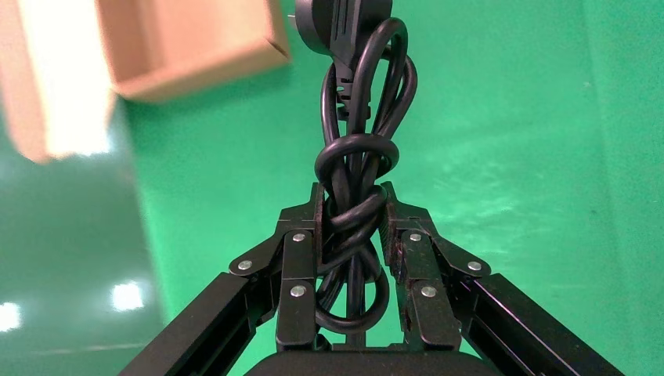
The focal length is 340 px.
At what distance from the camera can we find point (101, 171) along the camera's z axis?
417mm

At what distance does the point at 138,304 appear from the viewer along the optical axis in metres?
0.430

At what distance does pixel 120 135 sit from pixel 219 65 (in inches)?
7.20

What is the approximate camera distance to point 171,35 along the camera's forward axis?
1.221ft

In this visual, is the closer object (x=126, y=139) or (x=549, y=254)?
(x=549, y=254)

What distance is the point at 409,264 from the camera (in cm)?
10.7

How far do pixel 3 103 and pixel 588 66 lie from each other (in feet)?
2.210

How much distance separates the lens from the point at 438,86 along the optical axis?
0.325 meters

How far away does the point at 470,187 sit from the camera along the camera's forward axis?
0.330 m

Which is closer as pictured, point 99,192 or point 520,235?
point 520,235

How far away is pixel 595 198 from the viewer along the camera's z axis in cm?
30.9

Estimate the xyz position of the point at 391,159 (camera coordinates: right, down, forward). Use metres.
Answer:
(0.025, -0.014, 0.145)

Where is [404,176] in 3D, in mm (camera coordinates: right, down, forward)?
(71, -16, 341)

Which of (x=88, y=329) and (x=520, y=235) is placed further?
(x=88, y=329)

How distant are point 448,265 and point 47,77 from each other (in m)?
0.522

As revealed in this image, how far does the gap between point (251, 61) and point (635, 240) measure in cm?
38.9

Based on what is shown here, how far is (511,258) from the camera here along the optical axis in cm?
32.9
